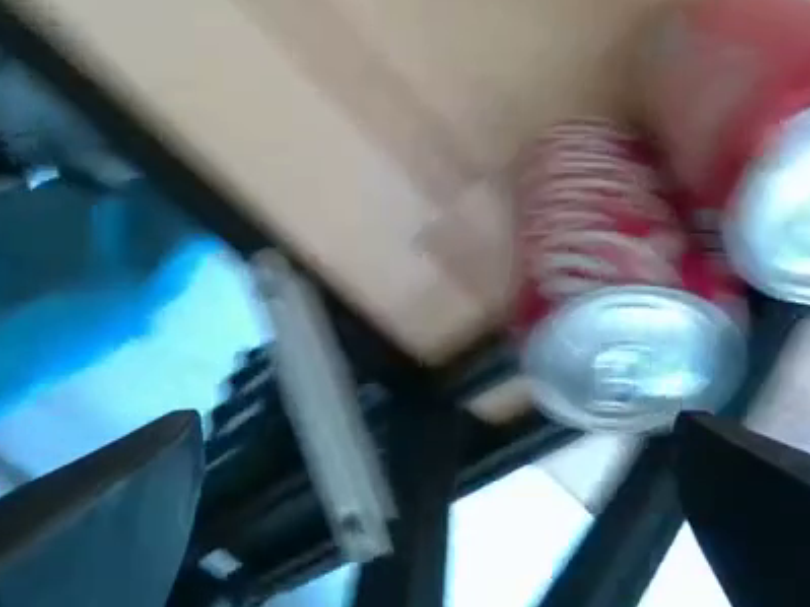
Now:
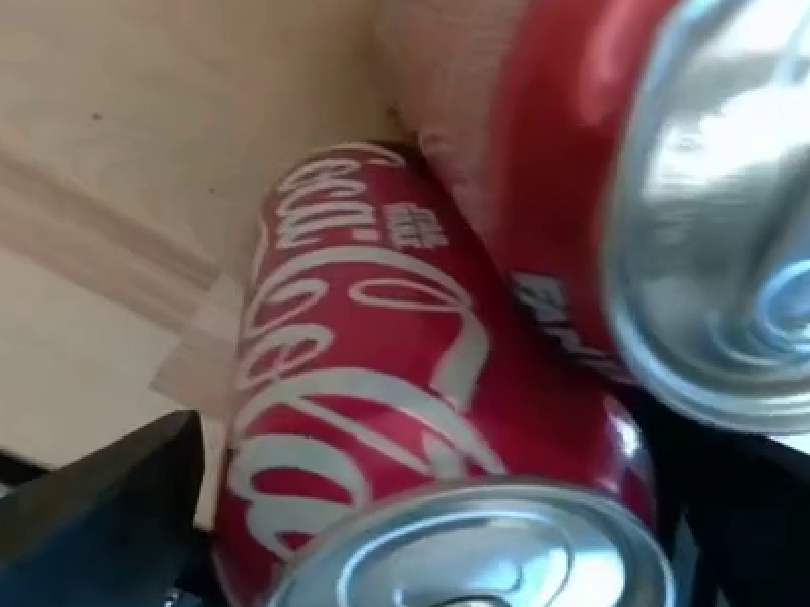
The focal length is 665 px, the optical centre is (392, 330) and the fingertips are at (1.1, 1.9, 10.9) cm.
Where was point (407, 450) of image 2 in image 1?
[632, 267]
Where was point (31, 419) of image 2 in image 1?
[331, 236]
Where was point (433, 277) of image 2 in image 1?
[653, 203]
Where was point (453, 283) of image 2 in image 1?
[663, 208]
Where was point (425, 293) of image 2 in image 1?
[648, 210]
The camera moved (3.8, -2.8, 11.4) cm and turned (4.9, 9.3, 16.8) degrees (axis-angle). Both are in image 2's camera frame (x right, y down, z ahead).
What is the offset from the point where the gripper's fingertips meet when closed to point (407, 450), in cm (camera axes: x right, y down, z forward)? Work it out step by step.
In image 1: (632, 267)
Lens distortion: small
With the camera's turn undone = (632, 267) rotated by (-4.9, -9.3, -16.8) degrees = (497, 277)
Disparity in y = 277 − 450 = -173 px
Pixels from centre = 277 − 330 = -53 px
Depth = (focal length × move down − pixels from centre × move ahead) ÷ disparity = (665 × (-2.8) − (-53) × 11.4) ÷ (-173) = (-1862 − (-604.2)) ÷ (-173) = -1257.8 ÷ (-173) = 7.3 cm
Right of the camera = (x − centre x) × depth ÷ focal length = (407 − 392) × 7.3 ÷ 665 = 0.2 cm
Down from the camera = (y − centre y) × depth ÷ focal length = (450 − 330) × 7.3 ÷ 665 = 1.3 cm
Offset = (right, down, depth) − fingertips = (0.2, 1.3, 7.3) − (1.1, 1.9, 10.9) = (-0.9, -0.6, -3.6) cm
If I closed now, would that point be between the fingertips? maybe
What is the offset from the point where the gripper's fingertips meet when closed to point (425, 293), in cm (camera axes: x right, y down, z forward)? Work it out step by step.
In image 1: (648, 210)
Lens distortion: small
With the camera's turn undone = (648, 210) rotated by (-4.9, -9.3, -16.8) degrees = (495, 222)
Disparity in y = 222 − 293 = -71 px
Pixels from centre = 222 − 330 = -108 px
Depth = (focal length × move down − pixels from centre × move ahead) ÷ disparity = (665 × (-2.8) − (-108) × 11.4) ÷ (-71) = (-1862 − (-1231.2)) ÷ (-71) = -630.8 ÷ (-71) = 8.9 cm
Right of the camera = (x − centre x) × depth ÷ focal length = (425 − 392) × 8.9 ÷ 665 = 0.4 cm
Down from the camera = (y − centre y) × depth ÷ focal length = (293 − 330) × 8.9 ÷ 665 = -0.5 cm
Offset = (right, down, depth) − fingertips = (0.4, -0.5, 8.9) − (1.1, 1.9, 10.9) = (-0.7, -2.4, -2.0) cm
If I closed now, would that point be between the fingertips? no
